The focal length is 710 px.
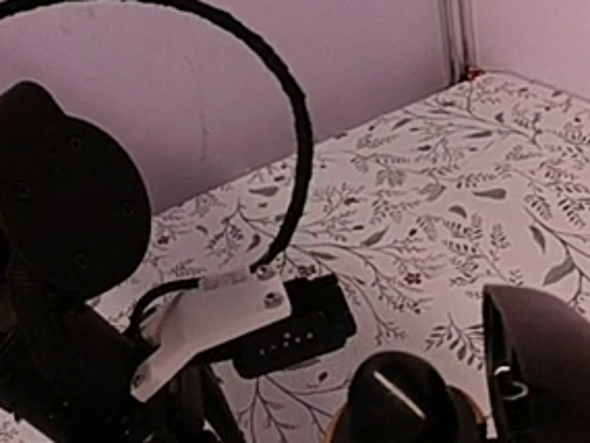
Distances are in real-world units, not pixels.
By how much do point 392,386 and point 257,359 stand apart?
191 millimetres

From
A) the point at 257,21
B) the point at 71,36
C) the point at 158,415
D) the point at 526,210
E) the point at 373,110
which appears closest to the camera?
the point at 158,415

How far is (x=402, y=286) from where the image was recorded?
1.775 ft

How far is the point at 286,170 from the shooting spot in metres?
0.74

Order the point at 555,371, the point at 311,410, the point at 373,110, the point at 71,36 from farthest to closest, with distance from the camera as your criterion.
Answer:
the point at 373,110 > the point at 71,36 > the point at 311,410 > the point at 555,371

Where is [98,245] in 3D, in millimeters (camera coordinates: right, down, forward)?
(-60, 7, 211)

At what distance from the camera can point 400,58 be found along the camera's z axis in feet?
2.87

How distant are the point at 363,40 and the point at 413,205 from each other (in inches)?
11.42

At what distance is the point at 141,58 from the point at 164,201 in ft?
0.55

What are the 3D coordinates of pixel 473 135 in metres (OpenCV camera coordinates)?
(0.187, -0.091, 0.726)

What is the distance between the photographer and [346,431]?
9.5 centimetres

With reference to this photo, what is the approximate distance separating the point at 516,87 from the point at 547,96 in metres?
0.05

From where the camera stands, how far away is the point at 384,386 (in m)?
0.10

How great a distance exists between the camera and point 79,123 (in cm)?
22.1

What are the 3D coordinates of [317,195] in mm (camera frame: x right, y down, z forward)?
(22, -25, 681)

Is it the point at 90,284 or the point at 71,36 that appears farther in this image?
the point at 71,36

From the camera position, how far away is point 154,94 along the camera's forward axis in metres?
0.74

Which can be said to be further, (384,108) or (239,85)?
(384,108)

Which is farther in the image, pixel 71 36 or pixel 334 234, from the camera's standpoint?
pixel 71 36

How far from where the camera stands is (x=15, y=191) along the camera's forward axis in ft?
0.65

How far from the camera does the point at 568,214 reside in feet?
1.87

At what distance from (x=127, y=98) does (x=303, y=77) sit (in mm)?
212

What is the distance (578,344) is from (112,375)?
0.730 ft
